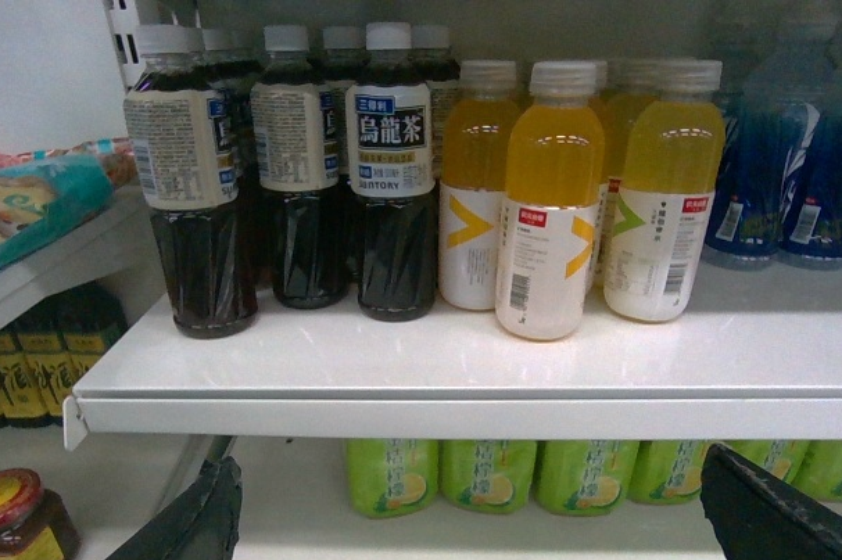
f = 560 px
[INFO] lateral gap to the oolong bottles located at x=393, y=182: Left 3 centimeters
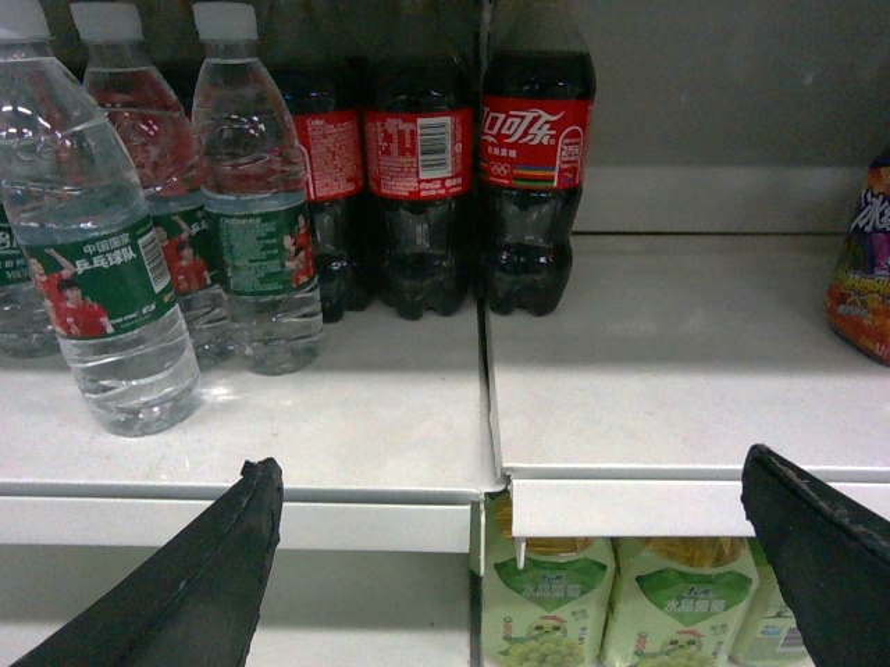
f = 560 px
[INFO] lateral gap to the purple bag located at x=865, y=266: Right 27 centimeters
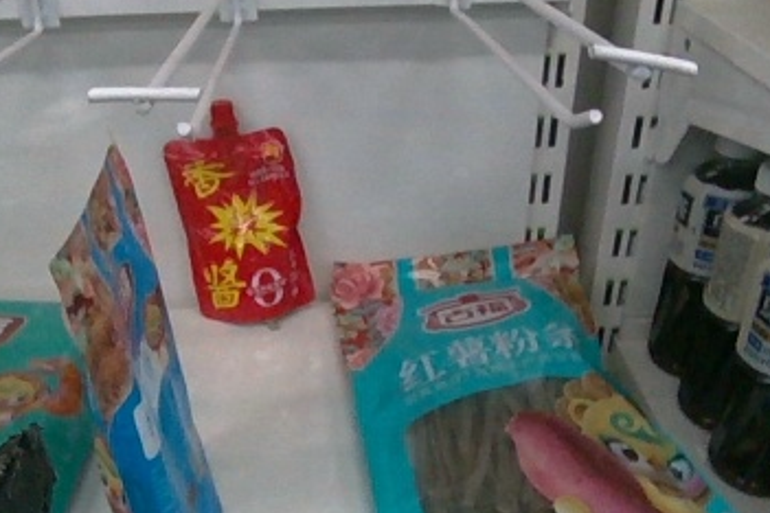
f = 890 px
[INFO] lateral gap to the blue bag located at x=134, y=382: Left 9 centimeters
